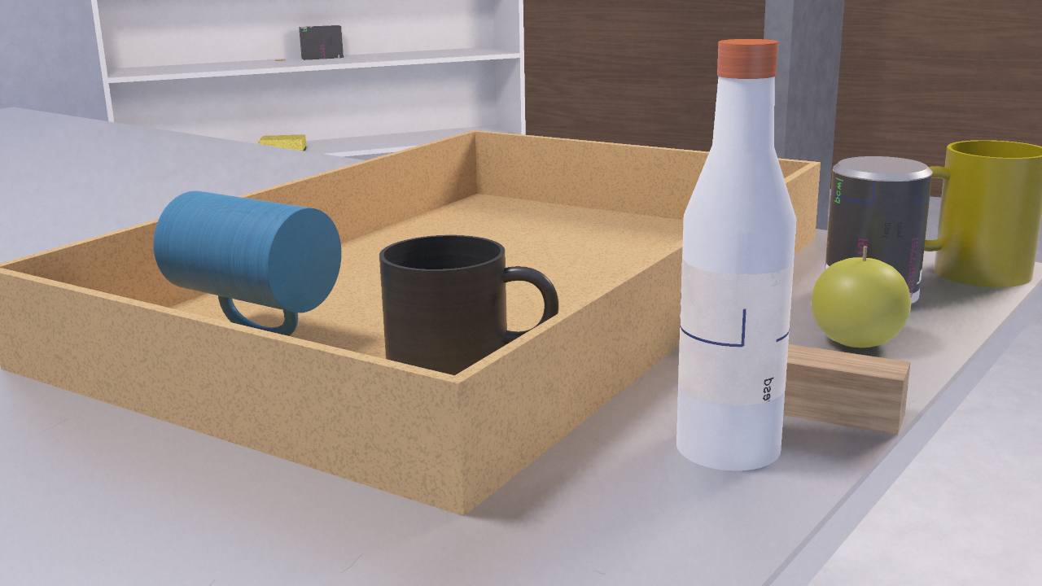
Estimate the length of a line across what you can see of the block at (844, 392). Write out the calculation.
True size: about 4.4 cm
Opposite edges: (840, 424), (850, 353)
Size in the image = sqrt((850 - 840)^2 + (424 - 353)^2) = 72 px
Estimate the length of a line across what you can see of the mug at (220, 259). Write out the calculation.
True size: about 13.1 cm
Opposite edges: (154, 249), (336, 277)
Size in the image = sqrt((336 - 154)^2 + (277 - 249)^2) = 184 px
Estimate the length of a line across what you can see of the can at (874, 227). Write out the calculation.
True size: about 7.1 cm
Opposite edges: (829, 223), (924, 233)
Size in the image = sqrt((924 - 829)^2 + (233 - 223)^2) = 96 px
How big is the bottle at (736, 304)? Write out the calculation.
True size: about 23.3 cm
Opposite edges: (730, 469), (746, 39)
Size in the image = sqrt((746 - 730)^2 + (469 - 39)^2) = 430 px
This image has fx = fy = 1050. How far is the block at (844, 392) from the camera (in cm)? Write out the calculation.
Depth = focal length * true size / size in the image = 1050 * 4.4 / 72 = 64.2 cm
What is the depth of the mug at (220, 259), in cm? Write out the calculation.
Depth = focal length * true size / size in the image = 1050 * 13.1 / 184 = 74.8 cm
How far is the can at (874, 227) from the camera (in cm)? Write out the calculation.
Depth = focal length * true size / size in the image = 1050 * 7.1 / 96 = 77.7 cm
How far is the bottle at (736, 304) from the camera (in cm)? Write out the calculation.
Depth = focal length * true size / size in the image = 1050 * 23.3 / 430 = 56.9 cm
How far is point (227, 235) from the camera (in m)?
0.72
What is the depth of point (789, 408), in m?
0.65
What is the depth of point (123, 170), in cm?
139.5
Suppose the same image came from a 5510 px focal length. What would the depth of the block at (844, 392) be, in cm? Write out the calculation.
Depth = focal length * true size / size in the image = 5510 * 4.4 / 72 = 336.7 cm
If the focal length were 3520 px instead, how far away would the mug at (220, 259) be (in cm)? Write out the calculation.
Depth = focal length * true size / size in the image = 3520 * 13.1 / 184 = 250.6 cm
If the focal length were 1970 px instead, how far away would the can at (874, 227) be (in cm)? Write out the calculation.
Depth = focal length * true size / size in the image = 1970 * 7.1 / 96 = 145.7 cm
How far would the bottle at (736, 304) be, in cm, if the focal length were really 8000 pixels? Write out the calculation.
Depth = focal length * true size / size in the image = 8000 * 23.3 / 430 = 433.5 cm
